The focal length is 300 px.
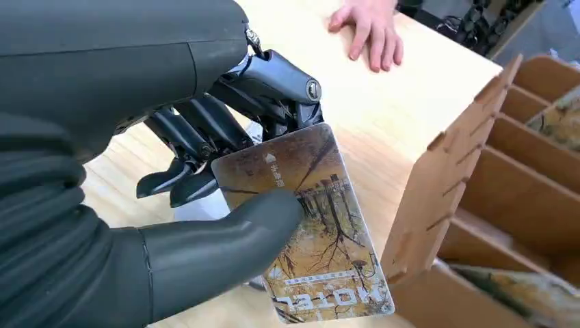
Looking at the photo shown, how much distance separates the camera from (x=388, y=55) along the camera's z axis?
1.251ft

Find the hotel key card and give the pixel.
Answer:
(308,225)
